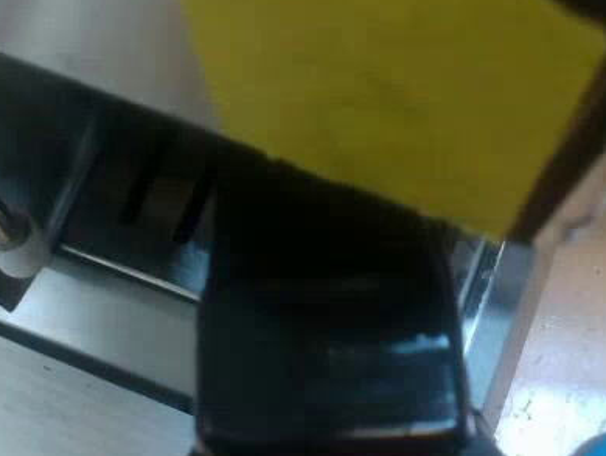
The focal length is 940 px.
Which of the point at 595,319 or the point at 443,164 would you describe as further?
the point at 595,319

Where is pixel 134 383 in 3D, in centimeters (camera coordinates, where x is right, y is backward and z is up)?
(-4.4, -24.5, -4.1)

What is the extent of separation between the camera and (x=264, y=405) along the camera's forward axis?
0.088 metres

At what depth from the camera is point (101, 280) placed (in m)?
0.251

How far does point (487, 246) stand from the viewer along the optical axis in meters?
0.254

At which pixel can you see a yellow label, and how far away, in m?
[389,52], 0.060 m

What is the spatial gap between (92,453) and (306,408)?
166mm

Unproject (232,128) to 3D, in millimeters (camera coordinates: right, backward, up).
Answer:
(-6, -76, 8)

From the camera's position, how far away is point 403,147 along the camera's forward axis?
0.224 ft

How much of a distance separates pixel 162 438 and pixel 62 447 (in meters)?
0.025

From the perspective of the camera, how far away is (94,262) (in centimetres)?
25.2

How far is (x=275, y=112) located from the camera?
0.071 m

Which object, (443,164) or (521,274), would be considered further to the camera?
(521,274)

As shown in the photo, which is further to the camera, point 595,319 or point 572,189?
point 595,319

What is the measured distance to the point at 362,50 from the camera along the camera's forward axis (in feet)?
0.200

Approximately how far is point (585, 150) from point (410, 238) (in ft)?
0.113

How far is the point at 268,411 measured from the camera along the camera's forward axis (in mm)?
88
